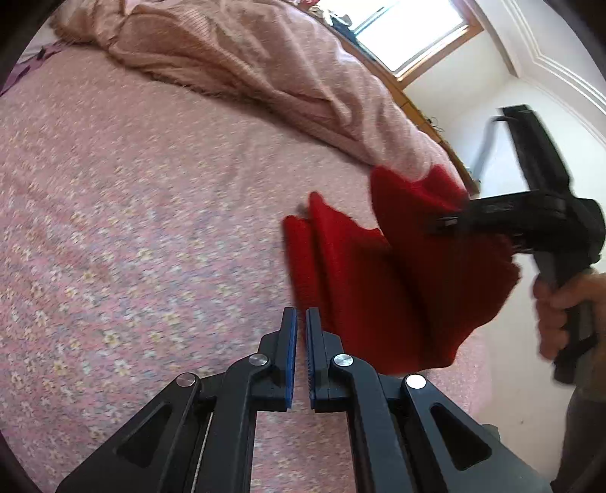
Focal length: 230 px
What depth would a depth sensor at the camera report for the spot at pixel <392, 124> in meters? About 0.442 m.
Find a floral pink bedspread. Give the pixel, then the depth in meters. <113, 227>, 0.130 m
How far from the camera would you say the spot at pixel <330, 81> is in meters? The spot at pixel <330, 81> sits about 0.344 m away.
